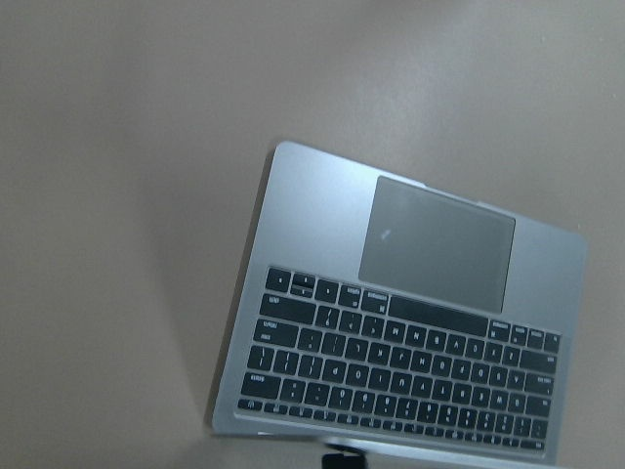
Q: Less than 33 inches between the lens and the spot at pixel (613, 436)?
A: Yes
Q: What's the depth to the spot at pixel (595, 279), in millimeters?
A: From where the picture was taken, the spot at pixel (595, 279) is about 435 millimeters away.
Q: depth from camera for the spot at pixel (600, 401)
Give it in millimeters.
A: The spot at pixel (600, 401) sits 429 millimeters from the camera.
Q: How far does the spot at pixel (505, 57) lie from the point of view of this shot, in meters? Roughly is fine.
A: Measured from the camera, the spot at pixel (505, 57) is 0.42 meters away.
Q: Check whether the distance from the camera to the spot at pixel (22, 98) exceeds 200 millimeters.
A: Yes
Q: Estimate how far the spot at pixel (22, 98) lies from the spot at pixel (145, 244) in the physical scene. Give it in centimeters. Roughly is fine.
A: From the spot at pixel (145, 244) to the spot at pixel (22, 98) it is 12 centimeters.
